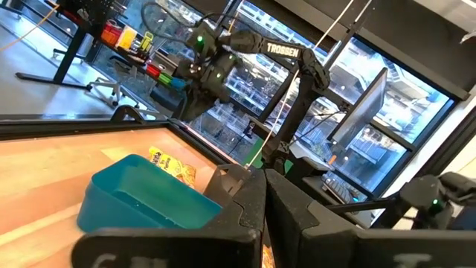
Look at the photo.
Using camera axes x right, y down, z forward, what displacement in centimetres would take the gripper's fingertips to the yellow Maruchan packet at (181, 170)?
(-13.3, 5.2, 39.3)

